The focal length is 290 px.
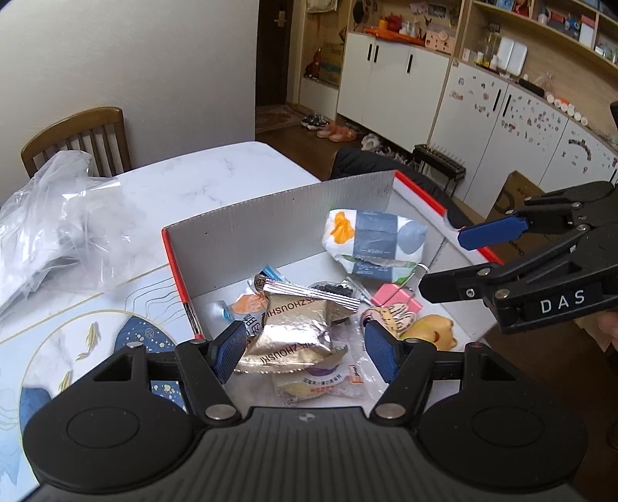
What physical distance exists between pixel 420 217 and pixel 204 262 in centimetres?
24.9

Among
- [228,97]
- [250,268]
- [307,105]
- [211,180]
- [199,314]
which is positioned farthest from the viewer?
[307,105]

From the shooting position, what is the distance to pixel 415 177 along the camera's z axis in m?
0.47

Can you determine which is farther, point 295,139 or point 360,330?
point 295,139

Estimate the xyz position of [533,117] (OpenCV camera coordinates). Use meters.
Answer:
(1.258, -0.777, 1.088)

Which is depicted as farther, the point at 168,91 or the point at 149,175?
the point at 168,91

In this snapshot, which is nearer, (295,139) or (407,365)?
(407,365)

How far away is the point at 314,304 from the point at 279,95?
125.87 inches

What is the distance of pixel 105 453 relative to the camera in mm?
37

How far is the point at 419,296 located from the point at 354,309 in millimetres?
138

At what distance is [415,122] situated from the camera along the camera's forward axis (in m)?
1.79

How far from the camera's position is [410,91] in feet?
5.58

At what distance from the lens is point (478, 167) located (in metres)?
1.53

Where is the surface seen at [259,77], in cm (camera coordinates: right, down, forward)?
(-48.1, -185.4, 252.9)

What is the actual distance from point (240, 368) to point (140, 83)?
1134 mm

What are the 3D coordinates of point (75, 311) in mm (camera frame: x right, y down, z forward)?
(-293, 68, 275)

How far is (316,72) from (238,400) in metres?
2.92

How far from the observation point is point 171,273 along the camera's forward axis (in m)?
0.34

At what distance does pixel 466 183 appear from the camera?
165.7 cm

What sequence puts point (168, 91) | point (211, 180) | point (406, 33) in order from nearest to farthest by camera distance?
point (211, 180) → point (168, 91) → point (406, 33)

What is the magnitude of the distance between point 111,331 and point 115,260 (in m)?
0.08

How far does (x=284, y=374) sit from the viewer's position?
0.22m

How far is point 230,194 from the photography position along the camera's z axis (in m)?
0.45
